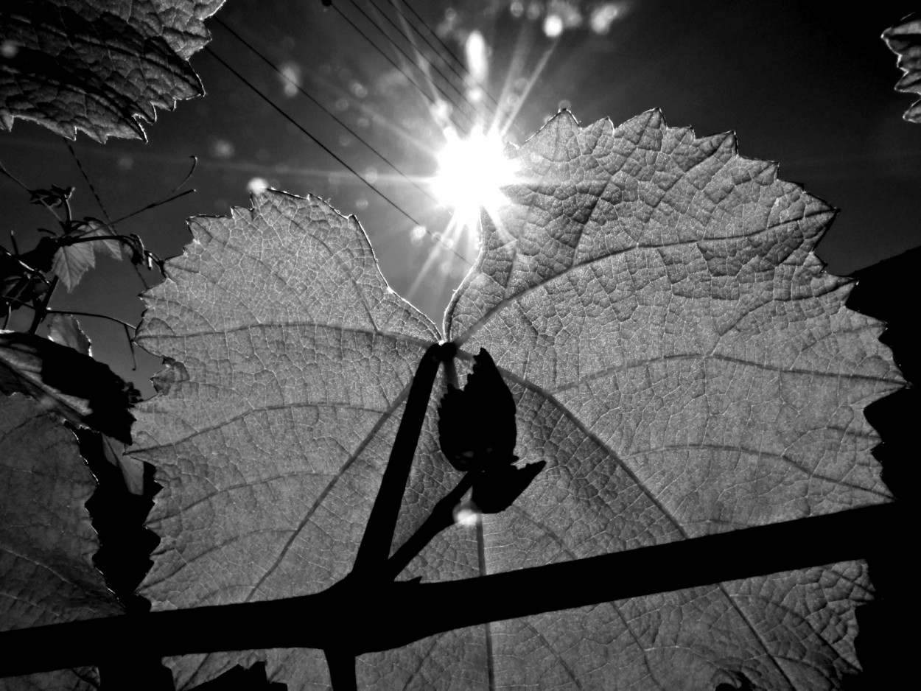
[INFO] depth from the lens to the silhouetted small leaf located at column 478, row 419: 0.142 m
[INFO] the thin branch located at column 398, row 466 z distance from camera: 0.153 m
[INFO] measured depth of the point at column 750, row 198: 0.182 m
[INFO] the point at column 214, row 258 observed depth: 0.195 m
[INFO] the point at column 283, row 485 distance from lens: 0.199 m
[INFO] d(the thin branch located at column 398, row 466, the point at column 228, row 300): 0.075 m
